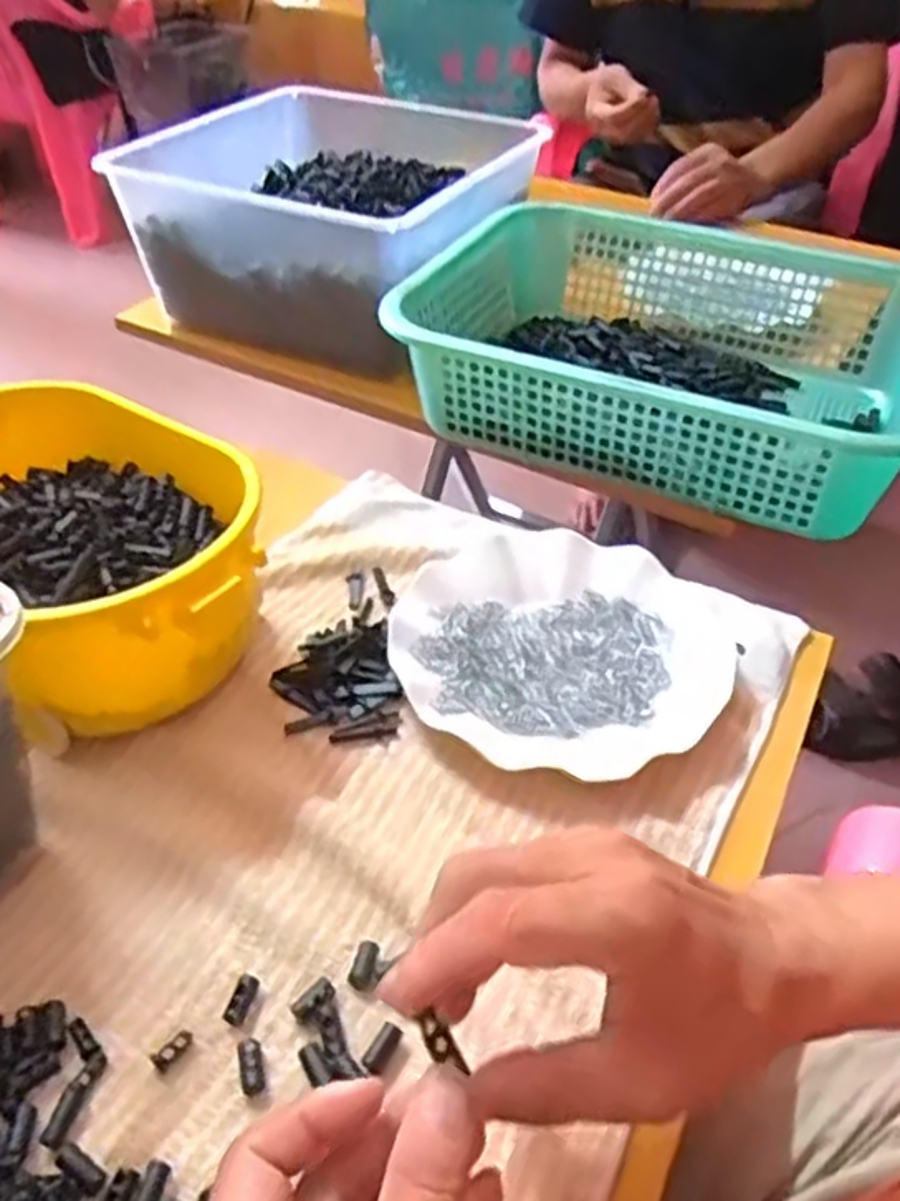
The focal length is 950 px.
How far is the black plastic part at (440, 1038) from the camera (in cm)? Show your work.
Edge pixels: (430, 1009), (462, 1073)
Real span ≈ 2.2 cm
Span in pixels = sqrt((462 - 430)^2 + (1073 - 1009)^2) = 72 px
Depth = focal length * real span / span in pixels = 950 * 2.2 / 72 = 29.0 cm
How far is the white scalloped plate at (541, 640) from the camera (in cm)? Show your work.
Edge pixels: (387, 655), (737, 655)
Real span ≈ 19.5 cm
Span in pixels = 737 - 387 = 350 px
Depth = focal length * real span / span in pixels = 950 * 19.5 / 350 = 52.9 cm
